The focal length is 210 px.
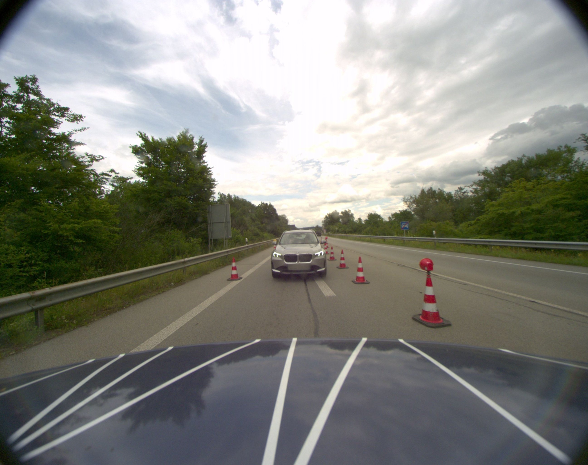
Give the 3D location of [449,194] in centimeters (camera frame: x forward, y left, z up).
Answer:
(6065, -4534, 1181)

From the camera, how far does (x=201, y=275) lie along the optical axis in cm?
813

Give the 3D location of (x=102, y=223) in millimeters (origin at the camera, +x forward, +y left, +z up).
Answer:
(6533, 6107, 345)

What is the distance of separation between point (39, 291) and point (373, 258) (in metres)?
12.8

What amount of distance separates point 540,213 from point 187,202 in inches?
888

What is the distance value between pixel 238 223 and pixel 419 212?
3816cm

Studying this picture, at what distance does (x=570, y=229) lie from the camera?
1078 centimetres

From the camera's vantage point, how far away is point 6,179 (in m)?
5.29

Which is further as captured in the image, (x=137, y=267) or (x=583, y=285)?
(x=137, y=267)

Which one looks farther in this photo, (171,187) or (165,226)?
(165,226)

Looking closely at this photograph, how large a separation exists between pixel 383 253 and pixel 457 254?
13.0ft

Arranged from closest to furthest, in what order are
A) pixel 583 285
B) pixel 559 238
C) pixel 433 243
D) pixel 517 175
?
pixel 583 285 < pixel 559 238 < pixel 433 243 < pixel 517 175

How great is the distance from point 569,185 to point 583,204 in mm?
2279

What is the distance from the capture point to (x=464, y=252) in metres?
12.0

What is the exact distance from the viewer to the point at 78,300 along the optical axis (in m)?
3.90

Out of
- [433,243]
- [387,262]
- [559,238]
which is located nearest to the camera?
[387,262]

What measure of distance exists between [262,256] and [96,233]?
29.8 ft

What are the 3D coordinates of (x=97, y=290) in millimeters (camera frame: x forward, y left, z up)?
(4279, 4097, -1151)

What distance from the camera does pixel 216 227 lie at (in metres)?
14.6

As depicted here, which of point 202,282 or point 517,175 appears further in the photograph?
point 517,175

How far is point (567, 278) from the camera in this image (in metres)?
6.15

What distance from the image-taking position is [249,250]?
1629cm

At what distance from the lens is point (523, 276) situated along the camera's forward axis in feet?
21.8
